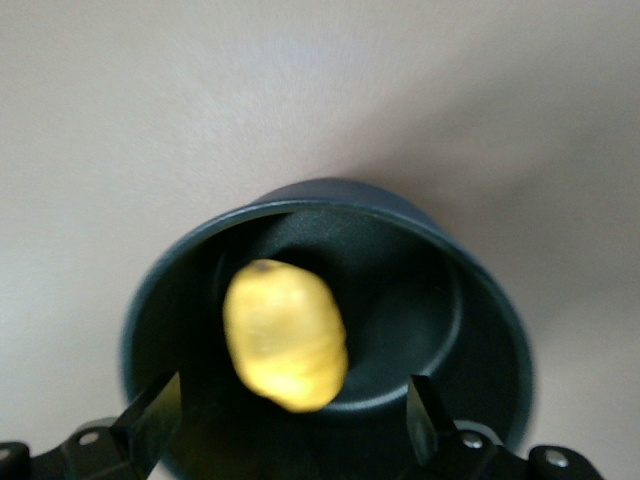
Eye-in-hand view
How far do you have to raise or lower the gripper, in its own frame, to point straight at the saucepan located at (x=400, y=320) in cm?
up: 0.5 cm
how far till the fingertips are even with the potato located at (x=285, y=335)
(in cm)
about 2.3 cm
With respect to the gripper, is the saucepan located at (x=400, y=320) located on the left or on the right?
right
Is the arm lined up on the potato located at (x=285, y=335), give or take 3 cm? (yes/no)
yes
